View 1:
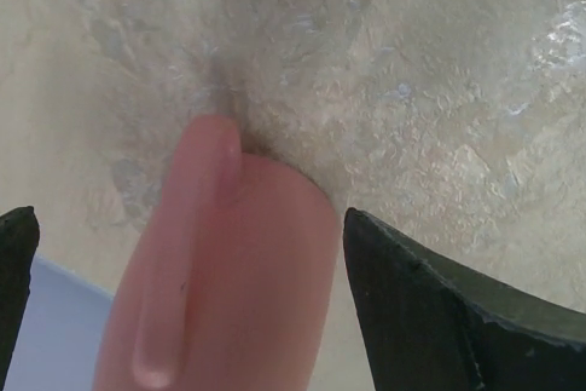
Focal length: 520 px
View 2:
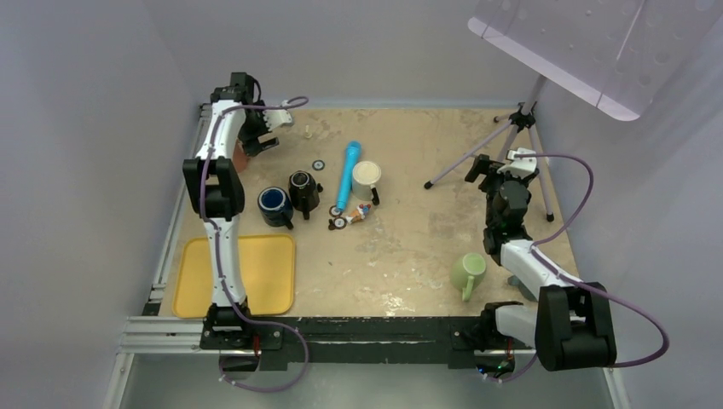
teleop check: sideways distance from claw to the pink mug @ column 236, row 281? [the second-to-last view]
Right by 1.4 cm
